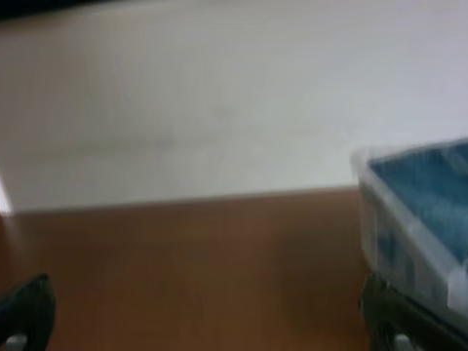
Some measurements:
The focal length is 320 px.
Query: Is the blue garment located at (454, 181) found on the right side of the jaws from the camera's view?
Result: Yes
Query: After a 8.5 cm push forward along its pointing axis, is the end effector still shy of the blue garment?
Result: Yes
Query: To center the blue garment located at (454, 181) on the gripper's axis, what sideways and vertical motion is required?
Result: Right: 23.8 cm, down: 6.7 cm
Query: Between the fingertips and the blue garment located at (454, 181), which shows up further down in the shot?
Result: The fingertips
